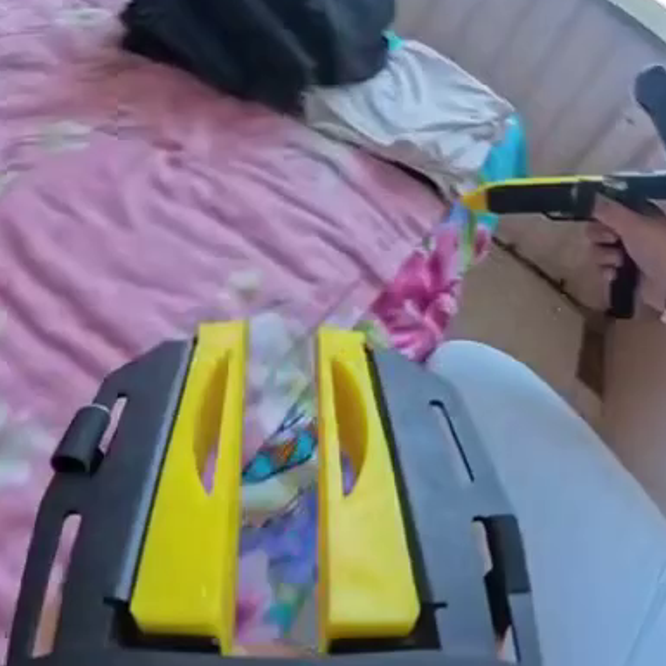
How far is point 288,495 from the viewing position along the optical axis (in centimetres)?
35.8

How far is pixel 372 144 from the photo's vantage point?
2.073 ft

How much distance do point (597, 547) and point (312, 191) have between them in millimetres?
445

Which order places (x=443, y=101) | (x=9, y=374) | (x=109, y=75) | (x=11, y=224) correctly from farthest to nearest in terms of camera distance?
(x=443, y=101)
(x=109, y=75)
(x=11, y=224)
(x=9, y=374)

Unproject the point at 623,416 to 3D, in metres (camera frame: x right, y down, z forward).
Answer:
(1.056, 0.301, 1.593)

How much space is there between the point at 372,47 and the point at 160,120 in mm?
376

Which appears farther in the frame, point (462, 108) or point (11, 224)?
point (462, 108)

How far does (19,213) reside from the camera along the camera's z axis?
0.37 meters

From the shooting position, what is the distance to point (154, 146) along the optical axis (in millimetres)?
482

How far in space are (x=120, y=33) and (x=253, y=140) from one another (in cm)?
35.3

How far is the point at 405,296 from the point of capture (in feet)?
1.71

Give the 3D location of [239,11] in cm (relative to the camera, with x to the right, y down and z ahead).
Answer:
(-11.6, -42.2, 55.0)

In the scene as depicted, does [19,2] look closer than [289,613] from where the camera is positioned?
No

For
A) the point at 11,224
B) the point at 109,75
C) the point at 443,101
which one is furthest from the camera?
the point at 443,101

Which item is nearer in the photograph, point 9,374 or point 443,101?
point 9,374

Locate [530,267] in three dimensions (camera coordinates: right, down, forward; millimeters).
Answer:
(915, -298, 2155)

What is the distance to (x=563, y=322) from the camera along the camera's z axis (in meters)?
2.00

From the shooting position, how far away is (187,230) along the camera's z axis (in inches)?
16.74

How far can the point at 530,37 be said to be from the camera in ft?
5.23

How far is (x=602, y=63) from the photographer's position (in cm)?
153.1

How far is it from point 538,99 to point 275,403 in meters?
1.87

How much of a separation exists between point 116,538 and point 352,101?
69.6 centimetres

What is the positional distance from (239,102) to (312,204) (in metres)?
0.22
